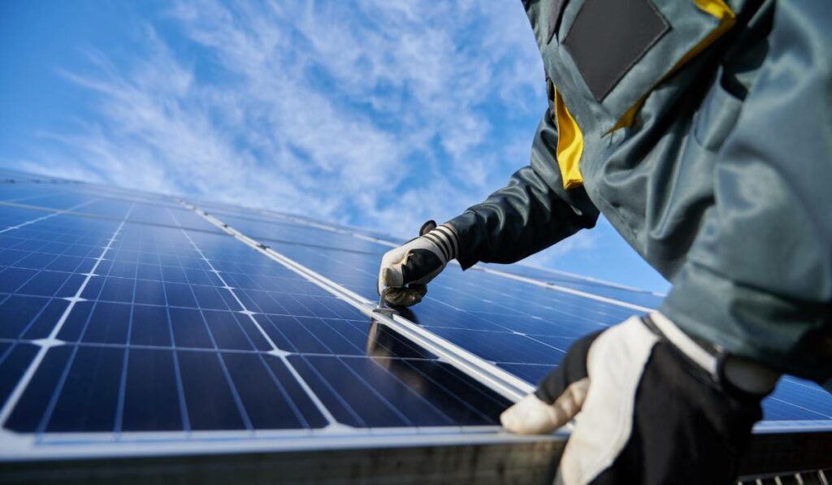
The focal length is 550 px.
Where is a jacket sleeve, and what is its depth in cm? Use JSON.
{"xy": [524, 210], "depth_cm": 83.3}
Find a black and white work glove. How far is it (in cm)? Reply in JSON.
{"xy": [416, 264], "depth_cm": 79.1}
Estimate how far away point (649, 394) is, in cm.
39.9
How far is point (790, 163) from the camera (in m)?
0.367
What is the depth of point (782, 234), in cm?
36.7
